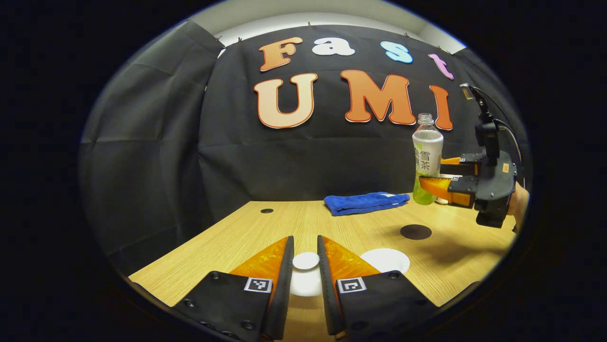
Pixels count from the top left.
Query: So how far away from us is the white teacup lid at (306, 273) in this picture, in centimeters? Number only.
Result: 8.8
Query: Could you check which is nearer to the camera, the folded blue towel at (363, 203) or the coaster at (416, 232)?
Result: coaster
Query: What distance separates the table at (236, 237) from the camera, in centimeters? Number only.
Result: 35.3
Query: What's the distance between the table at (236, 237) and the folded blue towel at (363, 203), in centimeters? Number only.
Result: 45.7
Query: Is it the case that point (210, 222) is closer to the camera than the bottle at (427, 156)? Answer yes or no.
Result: No.
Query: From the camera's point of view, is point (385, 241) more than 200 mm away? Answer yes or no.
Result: Yes.
